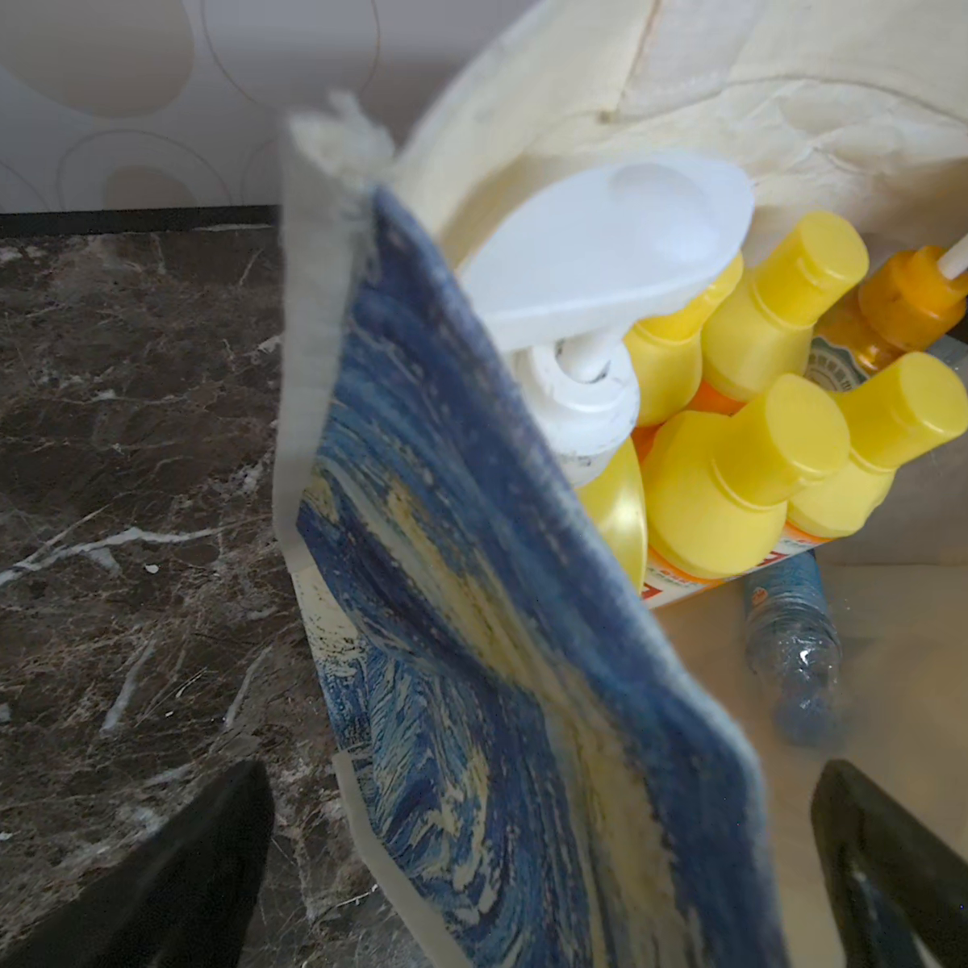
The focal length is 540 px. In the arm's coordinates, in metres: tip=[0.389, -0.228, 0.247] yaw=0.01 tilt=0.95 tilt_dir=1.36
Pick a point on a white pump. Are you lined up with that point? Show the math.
White pump: at (626, 236)
Spot straight below the gripper: (416, 769)
Gap right in the image ~ -0.003 m
Gap up in the image ~ 0.067 m
Image right, in the arm's axes = (cos(yaw), sin(yaw)) = (cos(0.01), sin(0.01)) = (1.000, 0.010)
Image up, in the arm's axes = (-sin(yaw), cos(yaw)) = (-0.010, 1.000)
Move = gap right * image right + gap up * image up = -0.003 * (1.000, 0.010) + 0.067 * (-0.010, 1.000) = (-0.004, 0.067) m
Goal = tip + move = (0.389, -0.228) + (-0.004, 0.067) = (0.385, -0.161) m
Distance to move = sqrt((-0.004)**2 + 0.067**2) = 0.067 m
Lined up (within 0.02 m)? 0.067 >= 0.02, so no
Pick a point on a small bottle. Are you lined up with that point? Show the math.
Small bottle: at (793, 640)
Spot straight below the gripper: (416, 769)
Gap right in the image ~ 0.198 m
Gap up in the image ~ 0.062 m
Image right, in the arm's axes = (cos(yaw), sin(yaw)) = (cos(0.01), sin(0.01)) = (1.000, 0.010)
Image up, in the arm's axes = (-sin(yaw), cos(yaw)) = (-0.010, 1.000)
Move = gap right * image right + gap up * image up = 0.198 * (1.000, 0.010) + 0.062 * (-0.010, 1.000) = (0.197, 0.064) m
Goal = tip + move = (0.389, -0.228) + (0.197, 0.064) = (0.586, -0.164) m
Distance to move = sqrt(0.197**2 + 0.064**2) = 0.207 m
Lined up (within 0.02 m)? 0.207 >= 0.02, so no
